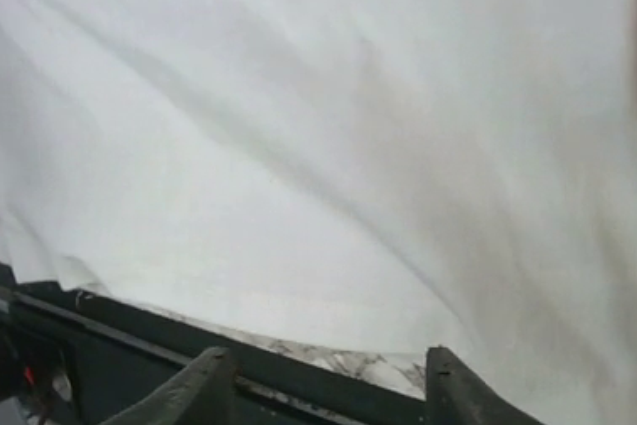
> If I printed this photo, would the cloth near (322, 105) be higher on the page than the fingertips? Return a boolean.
True
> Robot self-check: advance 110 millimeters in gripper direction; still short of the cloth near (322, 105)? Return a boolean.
True
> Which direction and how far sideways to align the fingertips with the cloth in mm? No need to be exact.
Left: 6 millimeters
